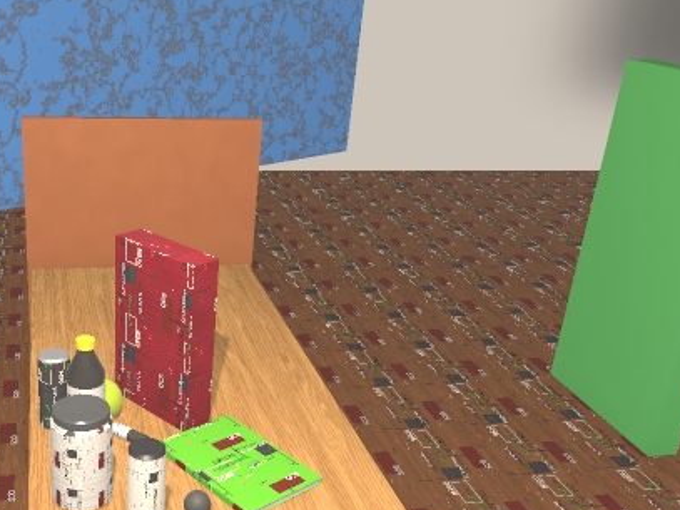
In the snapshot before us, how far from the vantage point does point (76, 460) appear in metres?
1.098

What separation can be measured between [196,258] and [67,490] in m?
0.409

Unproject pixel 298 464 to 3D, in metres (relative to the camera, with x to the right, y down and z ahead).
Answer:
(-0.064, 0.331, 1.310)

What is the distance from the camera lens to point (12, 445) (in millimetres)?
2421

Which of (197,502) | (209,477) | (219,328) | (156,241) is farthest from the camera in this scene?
(219,328)

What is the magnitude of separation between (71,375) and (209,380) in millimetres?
241

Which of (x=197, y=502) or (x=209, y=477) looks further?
(x=209, y=477)

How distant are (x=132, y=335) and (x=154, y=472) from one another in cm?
37.7

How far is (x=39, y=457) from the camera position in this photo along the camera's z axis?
1245 mm

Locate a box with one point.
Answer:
(166, 326)

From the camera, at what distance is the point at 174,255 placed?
1307 millimetres

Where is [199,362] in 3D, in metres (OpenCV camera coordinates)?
(-0.228, 0.175, 1.345)

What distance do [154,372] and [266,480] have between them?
0.922ft

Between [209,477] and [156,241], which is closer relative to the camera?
[209,477]

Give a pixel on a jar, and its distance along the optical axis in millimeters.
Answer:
(81,452), 1095 millimeters

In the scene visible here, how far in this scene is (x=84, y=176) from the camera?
1.945m

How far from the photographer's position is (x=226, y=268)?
2122mm

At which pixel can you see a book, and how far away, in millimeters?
(239, 465), 1283 millimeters

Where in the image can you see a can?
[146, 487]

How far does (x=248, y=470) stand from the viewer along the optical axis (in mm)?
1273

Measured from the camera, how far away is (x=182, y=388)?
1346 mm
